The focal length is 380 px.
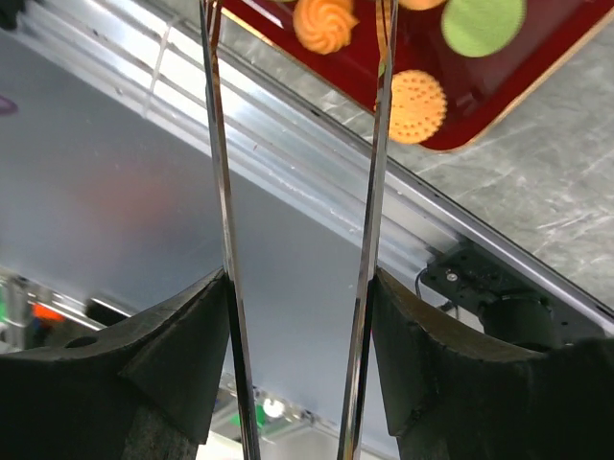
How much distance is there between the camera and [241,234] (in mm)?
408

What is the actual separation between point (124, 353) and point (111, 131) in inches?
13.48

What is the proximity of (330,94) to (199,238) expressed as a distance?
22.9 centimetres

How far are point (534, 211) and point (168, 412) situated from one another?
1.067ft

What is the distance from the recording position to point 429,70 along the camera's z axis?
0.840ft

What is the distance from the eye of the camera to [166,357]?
0.082 metres

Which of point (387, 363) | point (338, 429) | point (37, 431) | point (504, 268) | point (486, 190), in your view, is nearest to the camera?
point (37, 431)

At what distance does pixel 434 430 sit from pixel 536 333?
321mm

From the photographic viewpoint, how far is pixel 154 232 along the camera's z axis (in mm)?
435

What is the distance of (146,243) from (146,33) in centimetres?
25.1

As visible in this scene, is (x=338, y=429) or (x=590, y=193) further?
(x=338, y=429)

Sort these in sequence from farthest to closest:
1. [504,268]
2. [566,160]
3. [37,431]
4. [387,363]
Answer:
[504,268] > [566,160] > [387,363] > [37,431]

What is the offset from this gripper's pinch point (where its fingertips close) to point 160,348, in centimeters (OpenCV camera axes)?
(-2.7, 0.7, -7.0)

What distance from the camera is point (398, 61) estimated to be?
0.257 metres

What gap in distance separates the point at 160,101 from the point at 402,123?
204 mm

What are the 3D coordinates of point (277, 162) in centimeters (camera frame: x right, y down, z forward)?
(-3.3, -5.9, 33.8)

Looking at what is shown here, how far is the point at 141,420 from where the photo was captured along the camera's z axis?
0.235 feet

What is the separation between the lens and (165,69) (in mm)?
300

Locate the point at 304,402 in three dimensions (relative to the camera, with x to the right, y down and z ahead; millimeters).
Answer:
(-18, 313, 676)

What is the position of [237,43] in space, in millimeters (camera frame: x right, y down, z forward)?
(-57, -136, 276)

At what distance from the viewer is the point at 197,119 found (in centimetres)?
32.4

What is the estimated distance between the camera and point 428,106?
25.6 cm

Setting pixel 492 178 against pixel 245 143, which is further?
pixel 245 143

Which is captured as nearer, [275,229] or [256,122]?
[256,122]

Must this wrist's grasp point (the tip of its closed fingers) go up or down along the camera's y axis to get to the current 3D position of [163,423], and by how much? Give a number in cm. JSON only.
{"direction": "down", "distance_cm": 2.4}

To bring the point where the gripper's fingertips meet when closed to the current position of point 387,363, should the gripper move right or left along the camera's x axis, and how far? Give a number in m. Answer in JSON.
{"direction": "right", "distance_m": 0.027}

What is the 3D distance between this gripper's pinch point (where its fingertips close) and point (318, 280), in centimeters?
28.6
